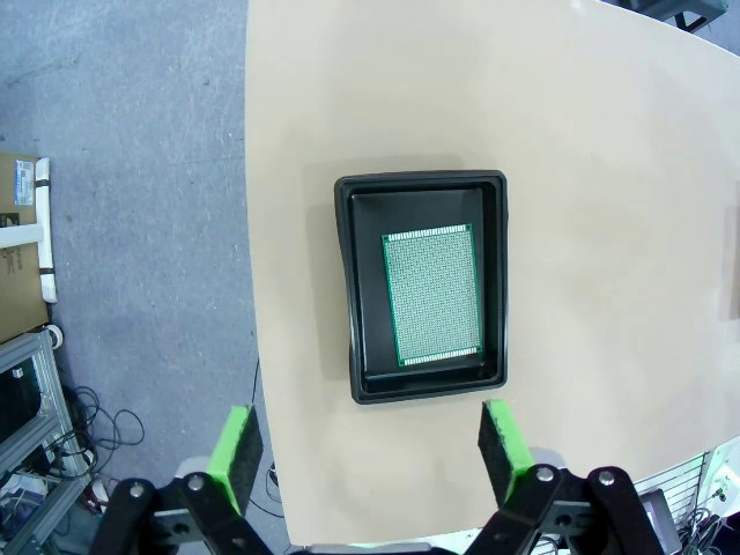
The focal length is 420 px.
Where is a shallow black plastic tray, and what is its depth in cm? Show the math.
Pixel: (376, 205)
Edge pixels: (347, 290), (505, 278)
Size in pixels = sqrt((505 - 347)^2 + (290 - 278)^2) = 158 px
Actual size ≈ 13.2 cm
Depth = focal length * actual size / size in pixels = 420 * 13.2 / 158 = 35.1 cm
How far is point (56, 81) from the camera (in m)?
1.005
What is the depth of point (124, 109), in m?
1.066
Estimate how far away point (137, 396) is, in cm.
124.1
